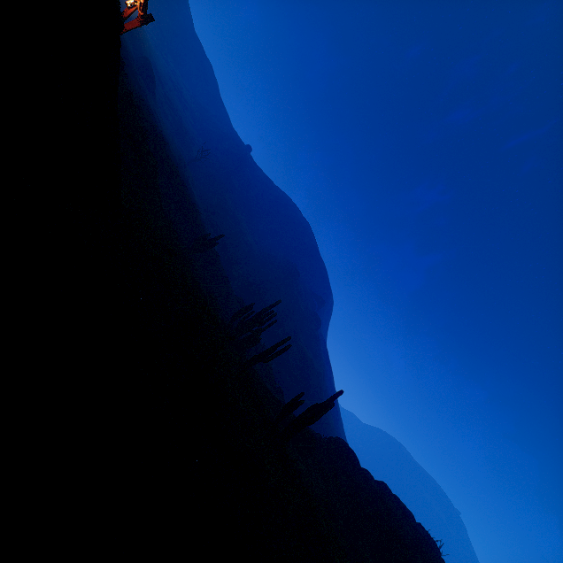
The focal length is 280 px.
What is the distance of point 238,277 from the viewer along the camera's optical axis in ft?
189

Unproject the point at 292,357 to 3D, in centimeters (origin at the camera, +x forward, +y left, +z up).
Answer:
(5591, -217, -1496)

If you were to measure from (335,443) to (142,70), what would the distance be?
2487 inches

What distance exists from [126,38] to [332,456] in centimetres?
6768

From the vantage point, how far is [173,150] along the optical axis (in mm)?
48794

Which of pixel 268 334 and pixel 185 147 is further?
pixel 185 147

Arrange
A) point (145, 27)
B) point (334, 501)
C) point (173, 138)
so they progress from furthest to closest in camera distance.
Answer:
1. point (145, 27)
2. point (173, 138)
3. point (334, 501)

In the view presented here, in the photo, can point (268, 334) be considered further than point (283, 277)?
No

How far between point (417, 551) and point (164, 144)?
43607mm

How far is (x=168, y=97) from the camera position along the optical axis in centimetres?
6775

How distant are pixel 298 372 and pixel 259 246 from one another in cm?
3753

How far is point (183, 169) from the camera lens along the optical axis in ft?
179

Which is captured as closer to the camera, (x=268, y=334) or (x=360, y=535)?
(x=360, y=535)

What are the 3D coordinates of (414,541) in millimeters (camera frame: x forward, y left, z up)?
(18473, -8676, -16934)

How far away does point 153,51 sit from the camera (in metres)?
69.7

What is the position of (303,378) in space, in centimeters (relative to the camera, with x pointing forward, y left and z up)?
(5432, -415, -1861)

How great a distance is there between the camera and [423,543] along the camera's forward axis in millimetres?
19492

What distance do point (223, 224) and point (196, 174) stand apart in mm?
14975

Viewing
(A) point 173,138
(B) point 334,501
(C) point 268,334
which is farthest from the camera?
(A) point 173,138

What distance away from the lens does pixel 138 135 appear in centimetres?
1707

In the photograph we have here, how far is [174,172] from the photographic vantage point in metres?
33.7

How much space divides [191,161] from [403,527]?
67.8m

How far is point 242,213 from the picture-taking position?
7716 cm
